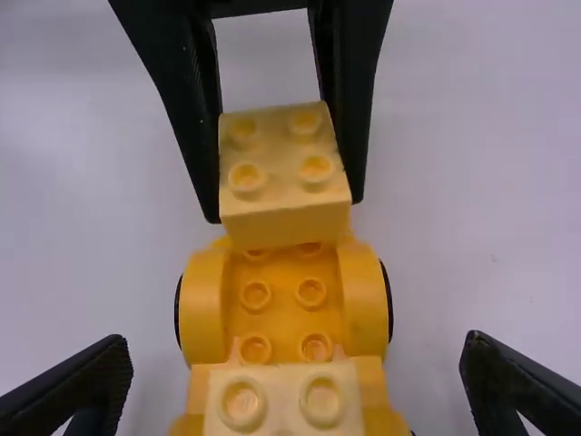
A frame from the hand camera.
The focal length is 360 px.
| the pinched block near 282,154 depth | 9.3 centimeters |
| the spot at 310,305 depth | 9.7 centimeters |
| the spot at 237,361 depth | 9.1 centimeters |
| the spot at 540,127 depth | 17.7 centimeters |
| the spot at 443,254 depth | 13.6 centimeters |
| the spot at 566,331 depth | 11.6 centimeters |
